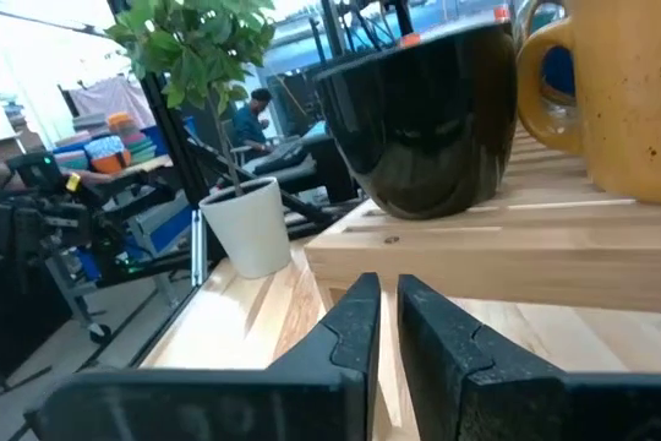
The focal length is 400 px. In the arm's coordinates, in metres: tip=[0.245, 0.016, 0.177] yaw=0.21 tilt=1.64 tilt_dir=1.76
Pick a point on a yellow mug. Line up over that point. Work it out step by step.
Yellow mug: pixel (657, 104)
Going straight down, the gripper lands at: (420, 390)
Gap right in the image ≈ 0.118 m
Gap up in the image ≈ 0.063 m
Image right, in the arm's axes = (cos(yaw), sin(yaw)) = (cos(0.21), sin(0.21)) = (0.978, 0.208)
Image up, in the arm's axes = (-sin(yaw), cos(yaw)) = (-0.208, 0.978)
Move = gap right * image right + gap up * image up = 0.118 * (0.978, 0.208) + 0.063 * (-0.208, 0.978) = (0.102, 0.086) m
New position = tip + move = (0.245, 0.016) + (0.102, 0.086) = (0.347, 0.102) m
Length of the move = sqrt(0.102^2 + 0.086^2) = 0.133 m
Already lined up (within 0.02 m)? 0.133 >= 0.02, so no
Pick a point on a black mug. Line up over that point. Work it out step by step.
Black mug: pixel (426, 116)
Going straight down, the gripper lands at: (420, 390)
Gap right in the image ≈ 0.034 m
Gap up in the image ≈ 0.098 m
Image right, in the arm's axes = (cos(yaw), sin(yaw)) = (cos(0.21), sin(0.21)) = (0.978, 0.208)
Image up, in the arm's axes = (-sin(yaw), cos(yaw)) = (-0.208, 0.978)
Move = gap right * image right + gap up * image up = 0.034 * (0.978, 0.208) + 0.098 * (-0.208, 0.978) = (0.013, 0.103) m
New position = tip + move = (0.245, 0.016) + (0.013, 0.103) = (0.258, 0.119) m
Length of the move = sqrt(0.013^2 + 0.103^2) = 0.104 m
Already lined up (within 0.02 m)? 0.104 >= 0.02, so no
